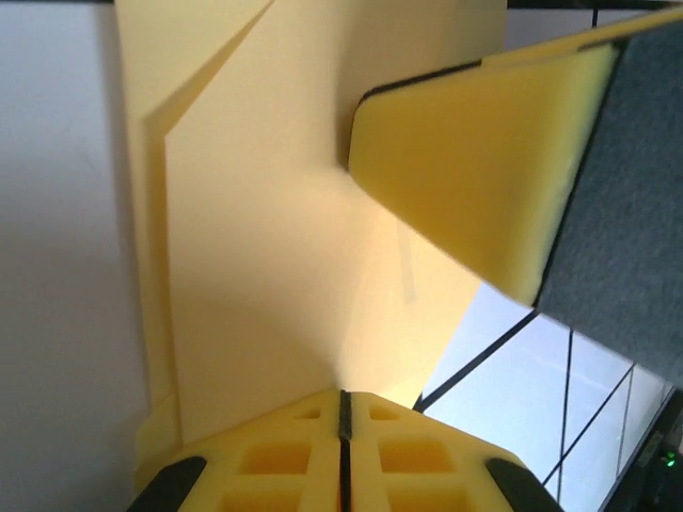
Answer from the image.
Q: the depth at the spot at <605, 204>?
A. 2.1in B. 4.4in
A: A
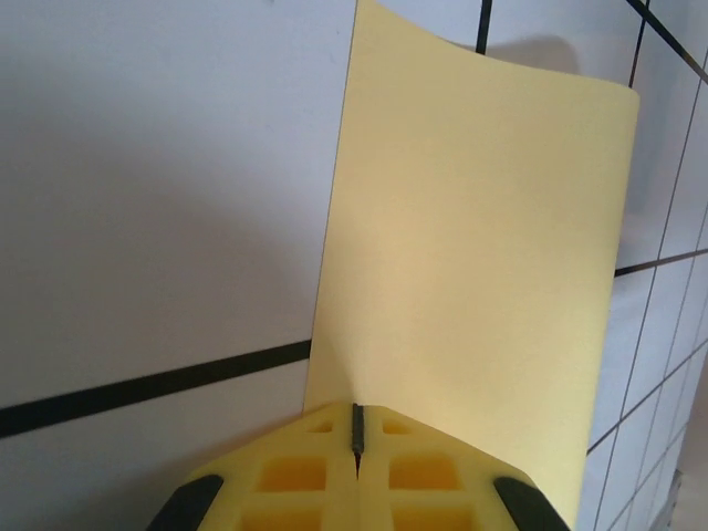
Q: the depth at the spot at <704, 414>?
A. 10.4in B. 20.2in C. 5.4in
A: B
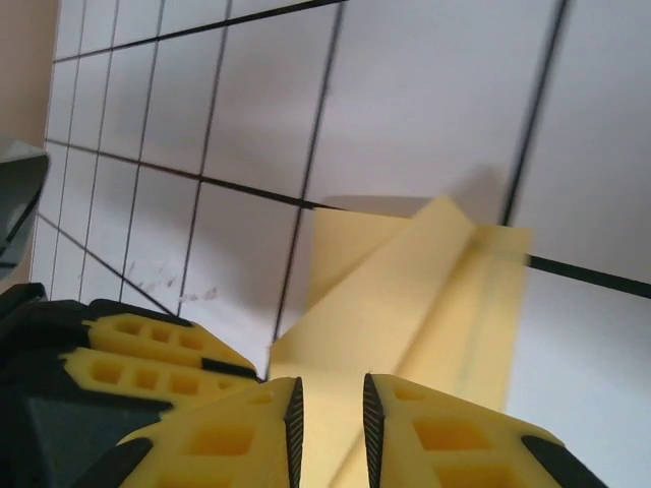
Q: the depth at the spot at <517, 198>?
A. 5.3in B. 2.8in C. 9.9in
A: A
